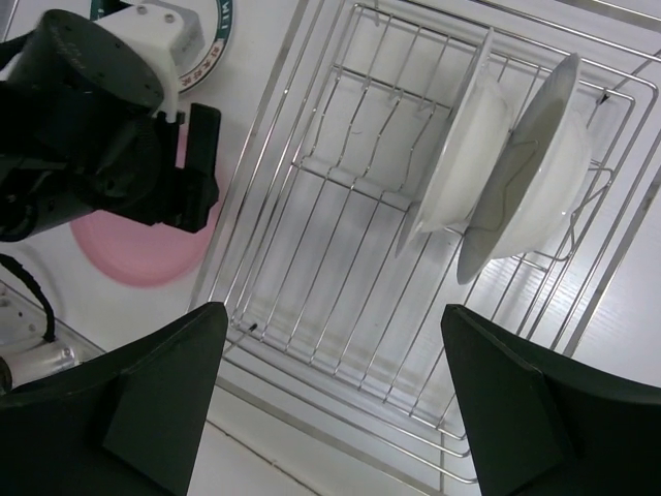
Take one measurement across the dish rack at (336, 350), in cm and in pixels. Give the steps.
True size: about 40.4 cm
Edges: (246, 142), (608, 281)
Size in pixels = sqrt((608 - 246)^2 + (281 - 142)^2) = 388 px
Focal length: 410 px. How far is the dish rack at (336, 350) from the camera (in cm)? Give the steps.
Depth = focal length * true size / size in pixels = 410 * 40.4 / 388 = 42.7 cm
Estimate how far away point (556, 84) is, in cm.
26.0
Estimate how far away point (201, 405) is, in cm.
12.3
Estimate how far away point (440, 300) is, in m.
0.43
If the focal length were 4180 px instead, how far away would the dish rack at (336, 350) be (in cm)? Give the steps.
Depth = focal length * true size / size in pixels = 4180 * 40.4 / 388 = 435.2 cm
